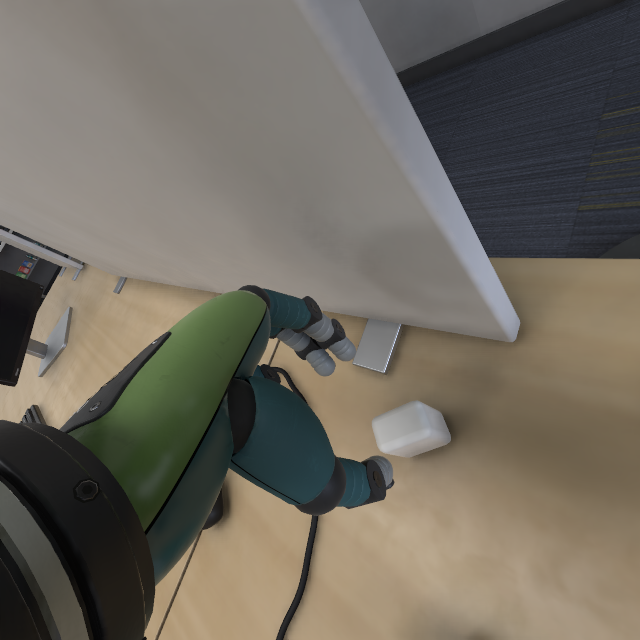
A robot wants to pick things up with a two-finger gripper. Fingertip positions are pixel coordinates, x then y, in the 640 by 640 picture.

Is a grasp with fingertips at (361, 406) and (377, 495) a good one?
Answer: No

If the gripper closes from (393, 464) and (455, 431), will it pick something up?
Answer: Yes

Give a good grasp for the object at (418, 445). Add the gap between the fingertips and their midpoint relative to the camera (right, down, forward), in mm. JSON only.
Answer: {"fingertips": [[405, 401], [427, 465]], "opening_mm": 51, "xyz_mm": [76, 88, 260]}

